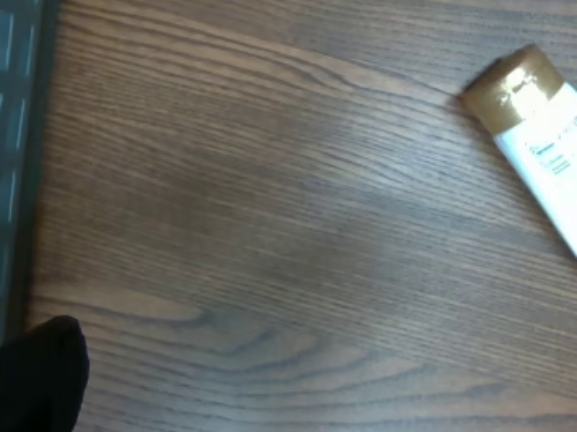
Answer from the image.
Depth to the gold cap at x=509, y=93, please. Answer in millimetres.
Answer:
about 291 mm
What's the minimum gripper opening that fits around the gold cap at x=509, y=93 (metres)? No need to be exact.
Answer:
about 0.04 m
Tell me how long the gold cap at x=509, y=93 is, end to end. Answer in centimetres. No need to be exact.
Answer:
about 5 cm
